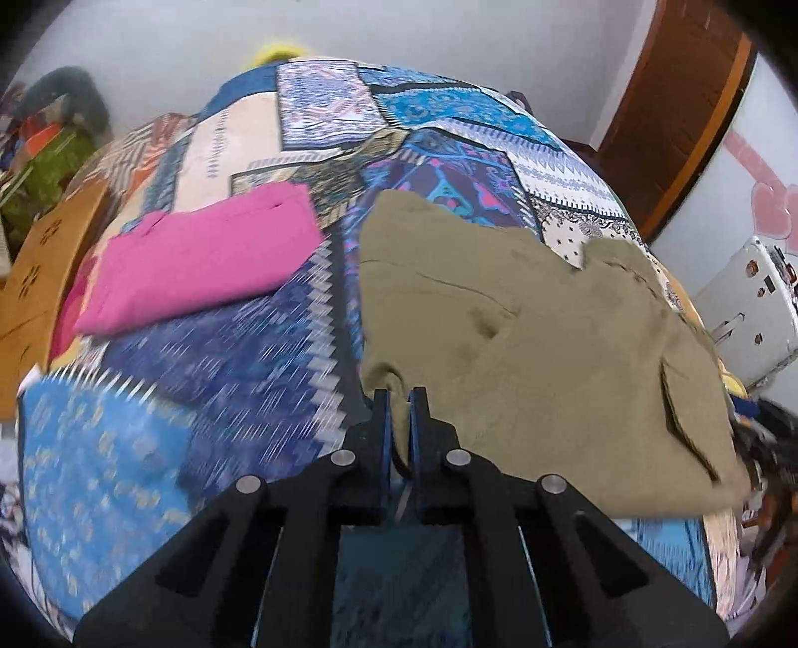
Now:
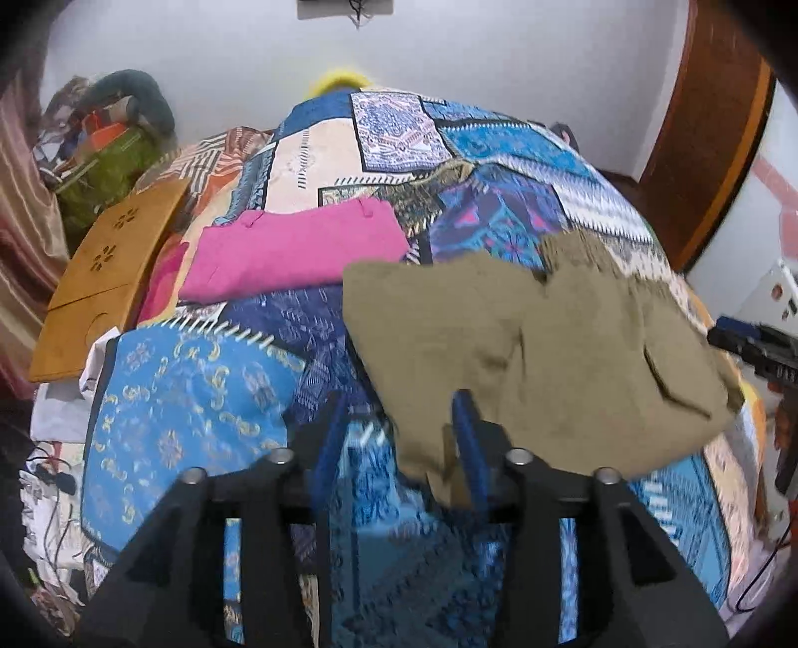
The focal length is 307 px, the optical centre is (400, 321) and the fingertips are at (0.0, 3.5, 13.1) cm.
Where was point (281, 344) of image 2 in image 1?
[165, 394]
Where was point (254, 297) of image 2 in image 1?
[144, 330]
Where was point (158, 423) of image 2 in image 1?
[68, 493]
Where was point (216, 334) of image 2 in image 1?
[97, 389]
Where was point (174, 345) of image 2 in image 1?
[67, 402]
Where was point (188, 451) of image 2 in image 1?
[96, 526]
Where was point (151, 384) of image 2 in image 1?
[57, 447]
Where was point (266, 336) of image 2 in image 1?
[148, 386]
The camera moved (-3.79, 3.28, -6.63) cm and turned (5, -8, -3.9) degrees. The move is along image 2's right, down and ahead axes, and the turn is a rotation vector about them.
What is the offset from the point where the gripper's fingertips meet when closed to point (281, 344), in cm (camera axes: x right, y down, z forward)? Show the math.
Same point in image 1: (165, 394)
Lens distortion: too large to triangulate
Depth by eye ≈ 22.9 cm
Right of the camera ≈ -9.4 cm
Down from the camera ≈ 1.8 cm
Offset = (right, down, depth) - fingertips = (-9.4, 1.8, 22.9) - (0.0, 3.5, 13.1) = (-9.4, -1.7, 9.8) cm
Between the fingers? no
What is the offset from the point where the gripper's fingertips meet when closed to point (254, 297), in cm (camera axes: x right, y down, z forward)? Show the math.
Same point in image 1: (144, 330)
Lens distortion: too large to triangulate
Depth by eye ≈ 24.6 cm
Right of the camera ≈ -12.7 cm
Down from the camera ≈ -2.1 cm
Offset = (right, down, depth) - fingertips = (-12.7, -2.1, 24.6) - (0.0, 3.5, 13.1) = (-12.7, -5.6, 11.5) cm
Between the fingers? no
